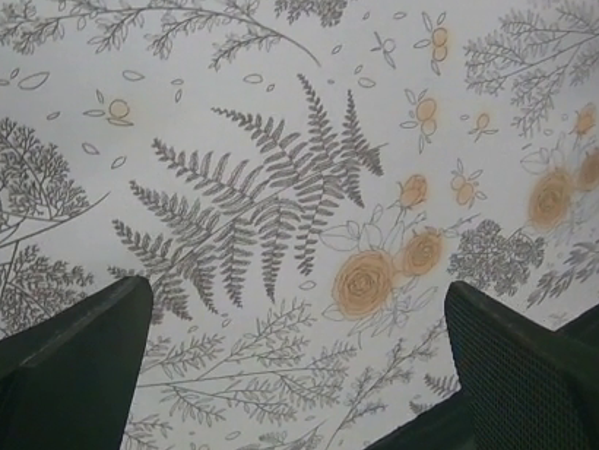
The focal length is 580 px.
In terms of depth, which comes first from the camera: pixel 588,215 or pixel 287,449?
A) pixel 287,449
B) pixel 588,215
=> A
Estimate how far from the lens pixel 208,143 is.
A) 40 cm
B) 25 cm
C) 106 cm
D) 65 cm
=> B
Depth reading at pixel 364,332?
A) 68 cm
B) 16 cm
C) 33 cm
=> C
Camera distance of pixel 222,103?
A) 24 cm
B) 43 cm
C) 8 cm
D) 14 cm
=> A
depth from camera for pixel 314,237
A) 13 cm
B) 29 cm
=> B
Estimate depth: pixel 373,203.
A) 13 cm
B) 20 cm
C) 46 cm
D) 30 cm
=> D
